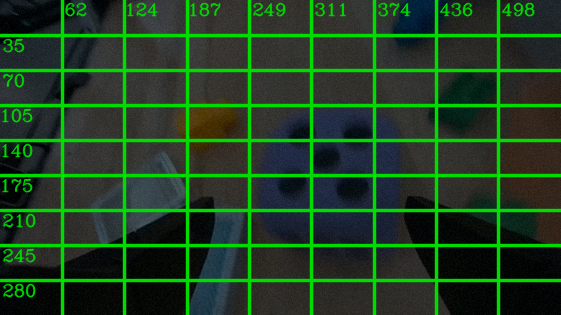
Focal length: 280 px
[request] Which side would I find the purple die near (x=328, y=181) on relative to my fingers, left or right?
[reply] right
